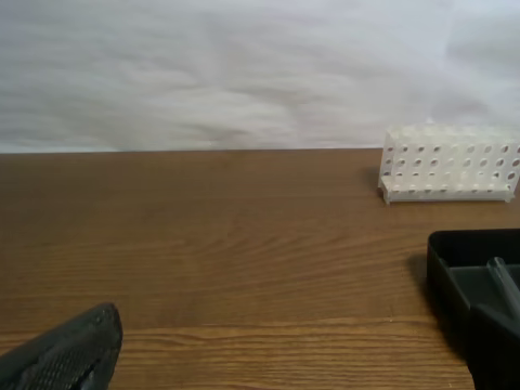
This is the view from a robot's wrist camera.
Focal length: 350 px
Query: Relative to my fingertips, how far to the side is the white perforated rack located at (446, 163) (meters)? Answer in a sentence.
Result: To be in line with the white perforated rack located at (446, 163), the fingertips should slide 0.195m right.
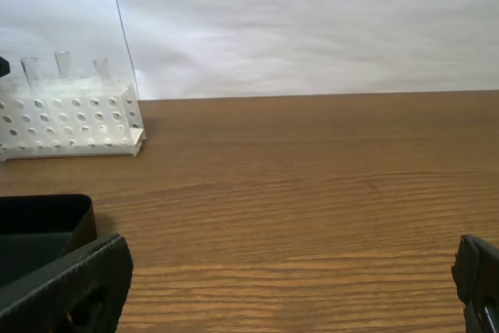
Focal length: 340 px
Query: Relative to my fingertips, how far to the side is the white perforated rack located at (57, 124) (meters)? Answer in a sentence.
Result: To be in line with the white perforated rack located at (57, 124), the fingertips should slide 0.319m left.
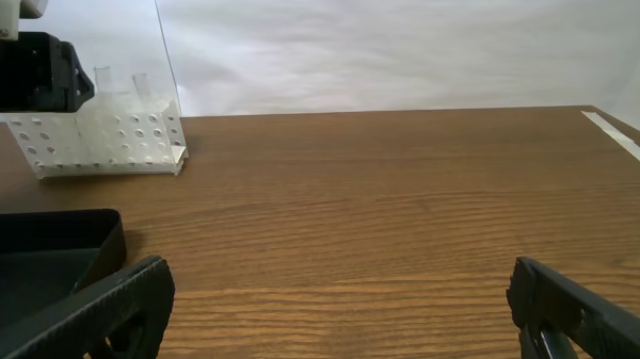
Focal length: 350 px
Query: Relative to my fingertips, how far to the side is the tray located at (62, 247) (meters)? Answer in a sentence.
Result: To be in line with the tray located at (62, 247), the fingertips should slide 0.280m left.
